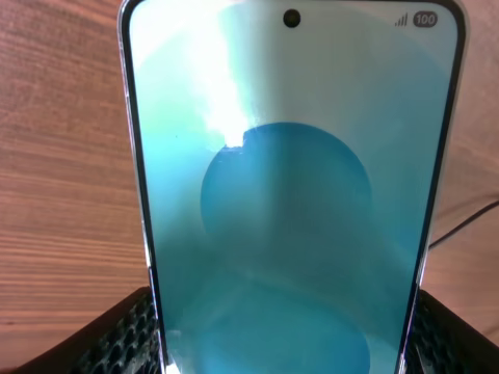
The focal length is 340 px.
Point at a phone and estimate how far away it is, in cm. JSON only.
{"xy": [290, 94], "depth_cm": 6.9}
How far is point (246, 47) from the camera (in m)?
0.07
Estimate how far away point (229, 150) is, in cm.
7.3
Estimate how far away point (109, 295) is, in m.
0.24
